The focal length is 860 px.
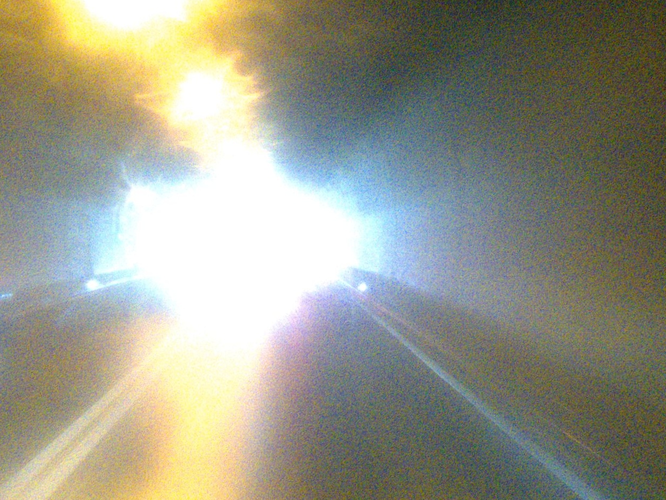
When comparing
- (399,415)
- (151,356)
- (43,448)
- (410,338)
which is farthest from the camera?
(410,338)

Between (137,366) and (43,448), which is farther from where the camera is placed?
(137,366)

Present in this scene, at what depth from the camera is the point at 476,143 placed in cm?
1590

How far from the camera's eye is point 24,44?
15.9m

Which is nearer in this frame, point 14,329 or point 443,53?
point 14,329

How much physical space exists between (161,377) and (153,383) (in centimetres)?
61

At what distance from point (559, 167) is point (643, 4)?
3331mm

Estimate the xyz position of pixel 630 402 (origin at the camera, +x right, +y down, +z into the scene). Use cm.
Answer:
(253, 123, 747)

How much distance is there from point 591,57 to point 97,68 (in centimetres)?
1193

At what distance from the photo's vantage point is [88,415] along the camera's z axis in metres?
7.32

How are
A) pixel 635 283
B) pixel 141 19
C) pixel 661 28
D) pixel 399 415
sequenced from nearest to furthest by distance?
pixel 399 415, pixel 661 28, pixel 635 283, pixel 141 19

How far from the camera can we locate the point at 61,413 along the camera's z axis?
6784 millimetres

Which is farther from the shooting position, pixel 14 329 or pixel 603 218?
pixel 603 218

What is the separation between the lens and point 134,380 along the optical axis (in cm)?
911

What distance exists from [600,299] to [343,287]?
684 inches

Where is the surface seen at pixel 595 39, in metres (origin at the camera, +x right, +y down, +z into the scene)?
(2.92, -2.23, 9.71)

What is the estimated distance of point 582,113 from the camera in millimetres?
10521

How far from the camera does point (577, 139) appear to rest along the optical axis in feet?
35.4

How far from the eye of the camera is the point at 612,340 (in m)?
9.26

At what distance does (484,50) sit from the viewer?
45.8 ft

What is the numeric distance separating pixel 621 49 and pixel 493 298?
19.6 ft

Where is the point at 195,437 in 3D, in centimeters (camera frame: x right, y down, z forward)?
(-107, 139, 669)

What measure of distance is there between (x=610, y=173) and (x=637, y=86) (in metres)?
1.31
